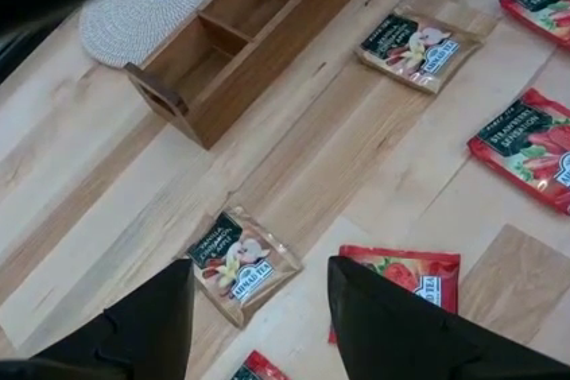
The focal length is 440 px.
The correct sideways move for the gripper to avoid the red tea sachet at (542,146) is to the left.
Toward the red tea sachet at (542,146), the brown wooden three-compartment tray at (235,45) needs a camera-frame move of 20.0 cm to the right, 9.4 cm down and 7.9 cm back.
